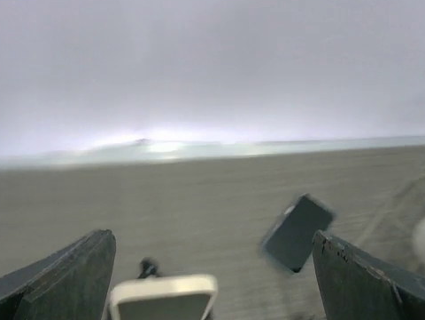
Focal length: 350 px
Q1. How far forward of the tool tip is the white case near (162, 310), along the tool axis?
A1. Roughly 21 millimetres

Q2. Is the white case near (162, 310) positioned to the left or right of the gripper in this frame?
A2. Left

